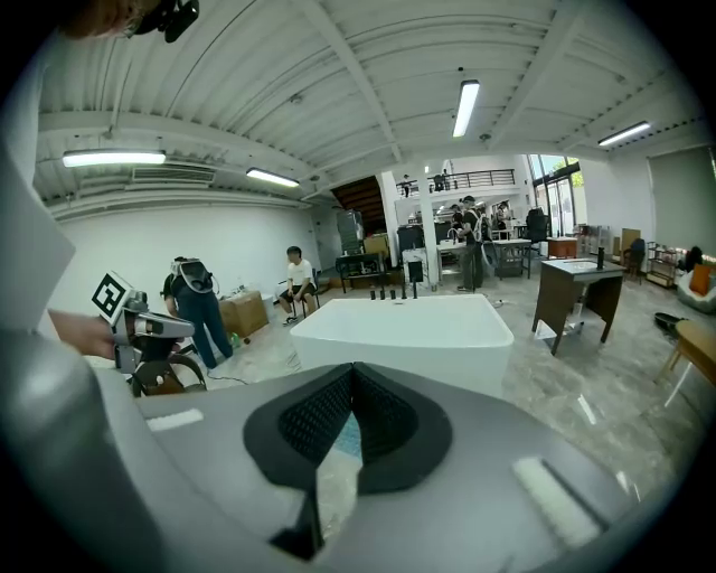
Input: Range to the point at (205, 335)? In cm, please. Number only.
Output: 165.1
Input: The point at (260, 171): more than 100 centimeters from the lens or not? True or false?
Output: true
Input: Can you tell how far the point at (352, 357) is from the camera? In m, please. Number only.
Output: 1.015
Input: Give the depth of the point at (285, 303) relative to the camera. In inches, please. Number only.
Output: 104.8
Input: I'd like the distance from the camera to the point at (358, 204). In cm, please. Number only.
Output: 475.6
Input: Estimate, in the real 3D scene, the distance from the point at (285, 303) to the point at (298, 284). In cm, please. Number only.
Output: 37.9
